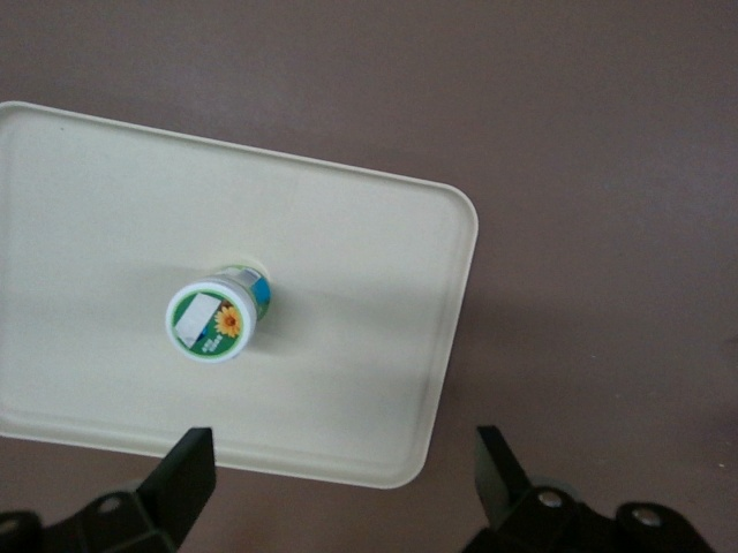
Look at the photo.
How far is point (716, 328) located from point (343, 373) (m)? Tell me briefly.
Roughly 0.34m.
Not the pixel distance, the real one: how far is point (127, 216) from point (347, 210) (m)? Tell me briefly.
About 0.17m.
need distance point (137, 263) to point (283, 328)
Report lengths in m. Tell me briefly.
About 0.13m, straight-line.
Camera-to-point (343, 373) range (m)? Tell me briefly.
About 0.38m from the camera.
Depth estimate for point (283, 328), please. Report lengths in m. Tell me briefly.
Around 0.37m.
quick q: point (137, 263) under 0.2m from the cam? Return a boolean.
false
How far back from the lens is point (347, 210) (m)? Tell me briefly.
About 0.36m.
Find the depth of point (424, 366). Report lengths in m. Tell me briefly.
Around 0.38m.
